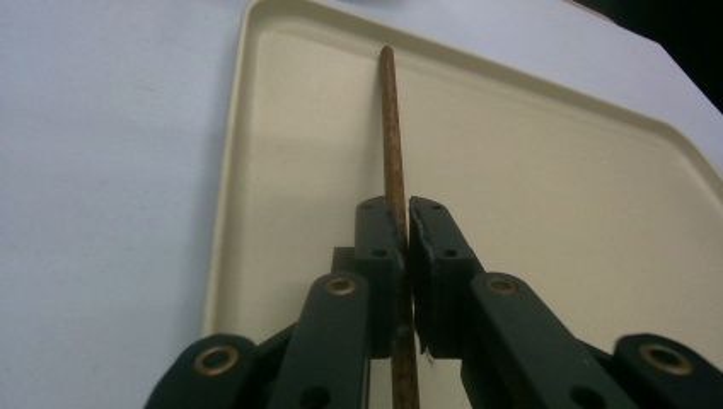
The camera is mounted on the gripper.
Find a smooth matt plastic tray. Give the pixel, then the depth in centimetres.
(546,205), 20.4 cm
